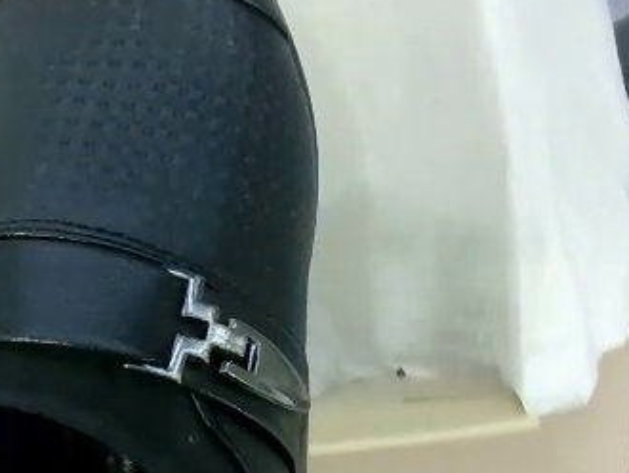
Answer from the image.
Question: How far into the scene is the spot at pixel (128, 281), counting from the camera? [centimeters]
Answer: 11.4

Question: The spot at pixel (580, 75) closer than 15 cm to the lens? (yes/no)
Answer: no

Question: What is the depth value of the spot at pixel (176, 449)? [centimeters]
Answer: 10.7

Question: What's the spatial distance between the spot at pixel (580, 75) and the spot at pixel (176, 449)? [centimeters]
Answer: 32.6

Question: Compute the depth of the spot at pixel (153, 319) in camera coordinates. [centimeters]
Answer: 11.3

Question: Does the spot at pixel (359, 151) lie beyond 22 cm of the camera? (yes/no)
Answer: yes

